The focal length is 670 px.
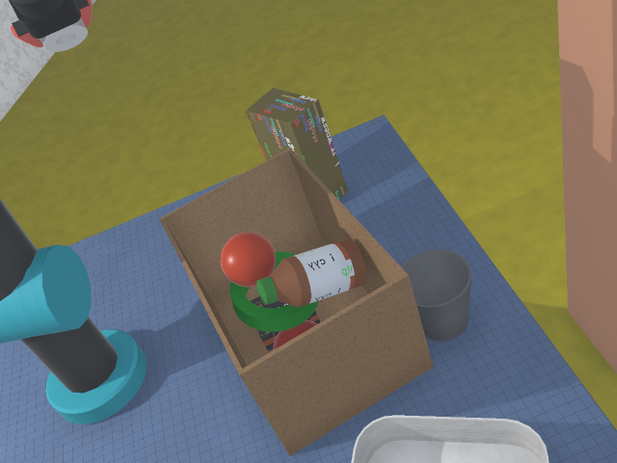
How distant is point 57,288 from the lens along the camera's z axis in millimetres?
784

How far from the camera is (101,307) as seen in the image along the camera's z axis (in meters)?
1.06

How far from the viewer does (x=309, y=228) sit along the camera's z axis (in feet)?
3.30

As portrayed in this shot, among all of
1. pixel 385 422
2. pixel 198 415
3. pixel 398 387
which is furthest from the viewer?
pixel 198 415

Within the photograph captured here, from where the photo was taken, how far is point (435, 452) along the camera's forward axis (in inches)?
28.85

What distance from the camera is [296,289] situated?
2.493 ft

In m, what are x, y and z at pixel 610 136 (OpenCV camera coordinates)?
(0.531, -0.167, 1.186)

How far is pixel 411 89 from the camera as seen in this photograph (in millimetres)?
2685

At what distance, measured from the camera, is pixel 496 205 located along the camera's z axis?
6.903ft

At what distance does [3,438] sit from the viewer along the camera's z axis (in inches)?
36.35

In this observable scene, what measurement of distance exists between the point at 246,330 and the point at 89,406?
226 mm

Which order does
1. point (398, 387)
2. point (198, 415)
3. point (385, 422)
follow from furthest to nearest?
point (198, 415)
point (398, 387)
point (385, 422)

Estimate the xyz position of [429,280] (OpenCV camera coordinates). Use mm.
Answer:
(153, 62, 854)

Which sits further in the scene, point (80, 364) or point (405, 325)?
point (80, 364)

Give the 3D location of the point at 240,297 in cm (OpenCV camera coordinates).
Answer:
(-8.2, 8.0, 81.8)

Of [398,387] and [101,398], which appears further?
[101,398]

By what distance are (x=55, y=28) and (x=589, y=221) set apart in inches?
42.64

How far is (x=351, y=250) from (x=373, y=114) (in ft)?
6.30

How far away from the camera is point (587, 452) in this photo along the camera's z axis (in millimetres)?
690

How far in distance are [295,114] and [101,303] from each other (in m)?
0.43

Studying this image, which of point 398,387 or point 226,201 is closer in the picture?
point 398,387

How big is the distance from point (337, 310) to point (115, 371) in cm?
31.0

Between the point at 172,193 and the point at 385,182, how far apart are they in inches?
66.88
